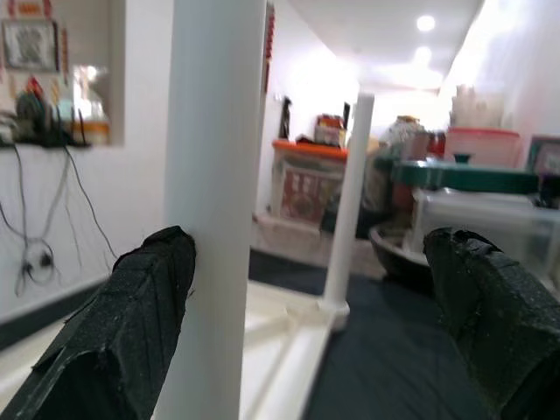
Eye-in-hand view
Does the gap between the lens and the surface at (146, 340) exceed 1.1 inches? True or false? true
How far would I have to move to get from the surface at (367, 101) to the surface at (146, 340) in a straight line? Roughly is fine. They're about 18 inches apart.
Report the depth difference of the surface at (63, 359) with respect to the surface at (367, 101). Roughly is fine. Close to -16 inches.
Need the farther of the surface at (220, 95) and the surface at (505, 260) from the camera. The more distant is the surface at (220, 95).
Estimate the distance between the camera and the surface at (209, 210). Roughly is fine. It's roughly 4 inches from the lens.
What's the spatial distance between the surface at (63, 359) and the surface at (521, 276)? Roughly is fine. Around 3 inches.
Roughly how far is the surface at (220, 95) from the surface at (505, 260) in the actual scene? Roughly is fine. Roughly 3 inches.
